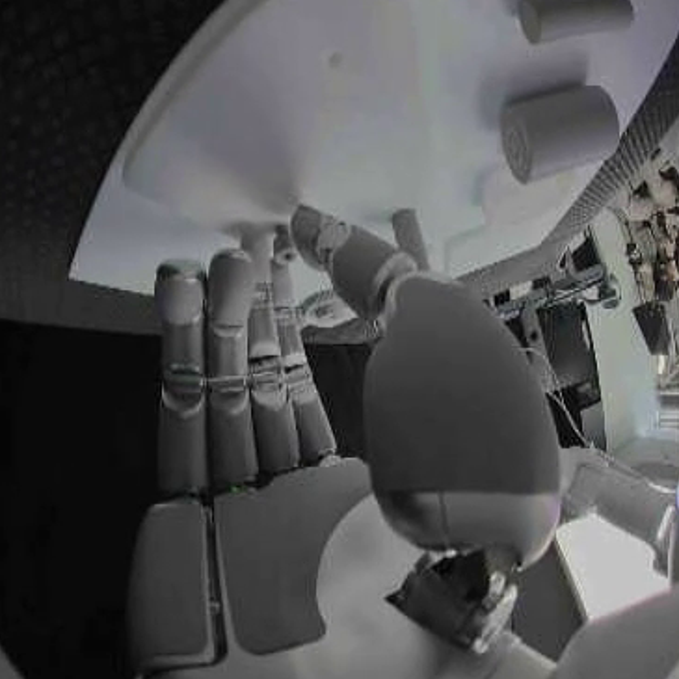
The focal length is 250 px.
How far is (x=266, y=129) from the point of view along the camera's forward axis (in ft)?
0.24

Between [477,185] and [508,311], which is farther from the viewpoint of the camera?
[508,311]

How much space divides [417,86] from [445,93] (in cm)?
2.2

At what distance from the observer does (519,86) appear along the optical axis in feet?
0.24

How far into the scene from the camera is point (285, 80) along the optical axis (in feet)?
0.19

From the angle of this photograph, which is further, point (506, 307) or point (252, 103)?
point (506, 307)

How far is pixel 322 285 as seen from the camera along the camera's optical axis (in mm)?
251

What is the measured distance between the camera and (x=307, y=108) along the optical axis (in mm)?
70

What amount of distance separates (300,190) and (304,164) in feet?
0.05

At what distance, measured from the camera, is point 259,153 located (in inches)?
3.19

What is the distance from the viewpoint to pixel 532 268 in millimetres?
457

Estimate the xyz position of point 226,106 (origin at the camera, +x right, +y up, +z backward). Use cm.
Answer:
(-3.6, 5.8, -6.0)

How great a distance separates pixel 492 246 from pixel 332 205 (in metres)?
0.23

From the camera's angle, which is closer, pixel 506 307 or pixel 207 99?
pixel 207 99

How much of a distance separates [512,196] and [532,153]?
94mm

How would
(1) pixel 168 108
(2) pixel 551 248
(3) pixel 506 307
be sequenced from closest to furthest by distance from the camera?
(1) pixel 168 108, (2) pixel 551 248, (3) pixel 506 307

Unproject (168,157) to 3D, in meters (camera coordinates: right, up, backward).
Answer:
(-0.061, 0.051, -0.067)

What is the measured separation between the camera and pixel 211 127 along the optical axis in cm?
6.4

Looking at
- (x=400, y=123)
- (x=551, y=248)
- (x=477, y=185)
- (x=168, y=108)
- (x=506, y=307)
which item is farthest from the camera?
(x=506, y=307)

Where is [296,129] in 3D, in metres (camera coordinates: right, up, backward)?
(-0.016, 0.061, -0.077)

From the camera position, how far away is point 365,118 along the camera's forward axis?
0.08 m

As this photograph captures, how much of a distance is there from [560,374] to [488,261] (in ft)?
3.28

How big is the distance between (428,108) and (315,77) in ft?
0.18
